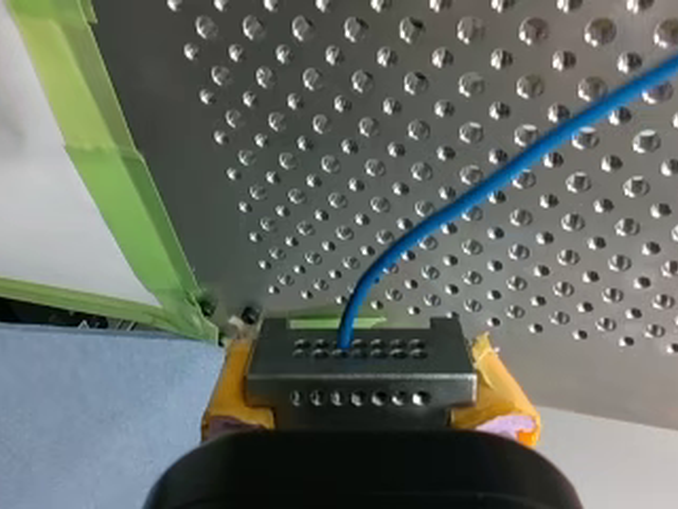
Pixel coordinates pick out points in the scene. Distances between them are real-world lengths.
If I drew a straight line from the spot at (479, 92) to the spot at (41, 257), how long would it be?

About 319 millimeters, straight-line.

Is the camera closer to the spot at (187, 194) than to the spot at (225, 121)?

No

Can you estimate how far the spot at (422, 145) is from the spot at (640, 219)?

Close to 91 millimeters.

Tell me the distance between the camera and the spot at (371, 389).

About 109 millimeters.

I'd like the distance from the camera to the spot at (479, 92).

Around 235 millimeters.

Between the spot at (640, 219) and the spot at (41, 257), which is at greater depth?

Farther: the spot at (41, 257)

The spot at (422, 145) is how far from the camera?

It's about 258 millimeters away.

